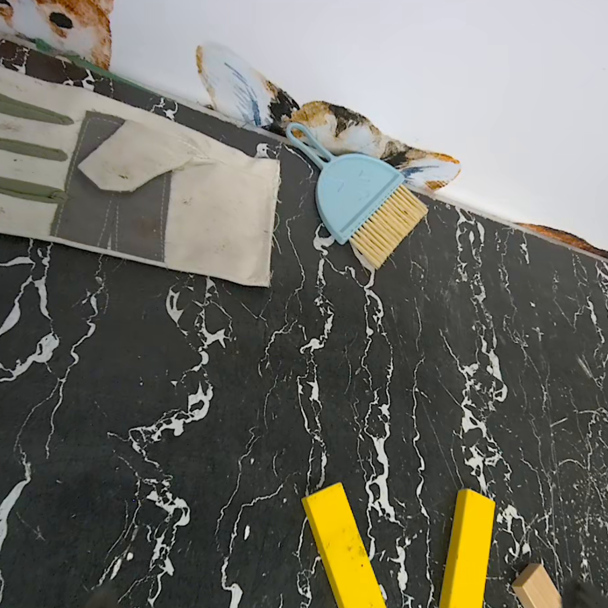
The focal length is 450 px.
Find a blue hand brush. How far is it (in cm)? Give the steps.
Pixel: (369, 209)
Opposite edges: (287, 133), (403, 238)
Size in pixels = √((403 − 287)² + (238 − 133)²) = 156 px
Real size ≈ 15.2 cm
Depth = focal length × real size ÷ size in pixels = 450 × 15.2 ÷ 156 = 43.8 cm
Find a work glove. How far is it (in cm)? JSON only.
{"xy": [56, 165], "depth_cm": 34.0}
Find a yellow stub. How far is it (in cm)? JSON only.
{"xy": [338, 540], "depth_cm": 31.9}
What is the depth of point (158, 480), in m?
0.301
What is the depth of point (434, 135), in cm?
47.3
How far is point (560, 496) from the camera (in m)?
0.426
